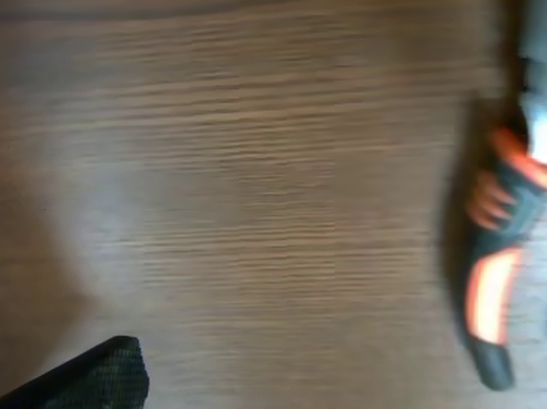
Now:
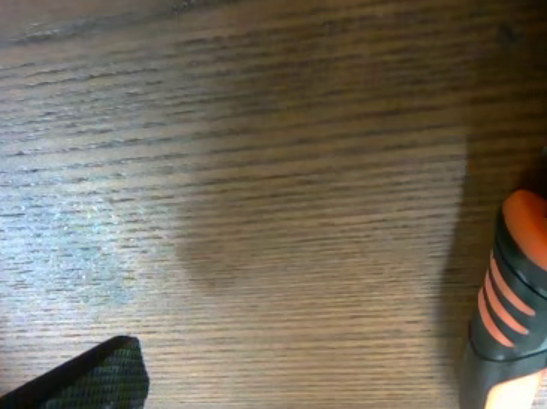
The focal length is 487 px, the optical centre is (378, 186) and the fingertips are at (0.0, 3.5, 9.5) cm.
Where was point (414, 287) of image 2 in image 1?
[425, 203]
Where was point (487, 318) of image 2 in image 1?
[479, 215]
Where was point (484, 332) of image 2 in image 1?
[476, 226]
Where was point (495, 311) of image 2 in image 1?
[485, 208]
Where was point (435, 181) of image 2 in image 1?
[445, 121]
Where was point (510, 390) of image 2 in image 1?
[493, 266]
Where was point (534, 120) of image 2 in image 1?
[511, 79]
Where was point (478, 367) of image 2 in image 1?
[470, 252]
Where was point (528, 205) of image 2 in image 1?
[504, 132]
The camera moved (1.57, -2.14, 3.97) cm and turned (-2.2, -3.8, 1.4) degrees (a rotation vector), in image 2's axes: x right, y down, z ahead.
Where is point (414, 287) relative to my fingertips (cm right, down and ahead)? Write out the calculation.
Same point in image 1: (425, 203)
Lens distortion: small
Without the rotation = (425, 203) rotated by (2.2, 3.8, -1.4) degrees = (458, 183)
Disparity in y = 183 - 287 = -104 px
Pixels from centre = 183 - 186 = -3 px
Depth = (focal length * move down - pixels from centre * move ahead) / disparity = (487 * (-2.14) - (-3) * 3.97) / (-104) = (-1042.18 - (-11.91)) / (-104) = -1030.27 / (-104) = 9.9 cm
Right of the camera = (x - centre x) * depth / focal length = (414 - 378) * 9.9 / 487 = 0.7 cm
Down from the camera = (y - centre y) * depth / focal length = (287 - 186) * 9.9 / 487 = 2.1 cm
Offset = (right, down, depth) - fingertips = (0.7, 2.1, 9.9) - (0.0, 3.5, 9.5) = (0.7, -1.4, 0.4) cm
If I closed now, would that point be between the fingertips? maybe
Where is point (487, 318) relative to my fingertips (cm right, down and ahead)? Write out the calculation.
Same point in image 1: (479, 215)
Lens distortion: small
Without the rotation = (479, 215) rotated by (2.2, 3.8, -1.4) degrees = (513, 194)
Disparity in y = 194 - 318 = -124 px
Pixels from centre = 194 - 186 = 8 px
Depth = (focal length * move down - pixels from centre * move ahead) / disparity = (487 * (-2.14) - 8 * 3.97) / (-124) = (-1042.18 - 31.76) / (-124) = -1073.94 / (-124) = 8.7 cm
Right of the camera = (x - centre x) * depth / focal length = (487 - 378) * 8.7 / 487 = 1.9 cm
Down from the camera = (y - centre y) * depth / focal length = (318 - 186) * 8.7 / 487 = 2.4 cm
Offset = (right, down, depth) - fingertips = (1.9, 2.4, 8.7) - (0.0, 3.5, 9.5) = (1.9, -1.1, -0.8) cm
If I closed now, would that point be between the fingertips? maybe
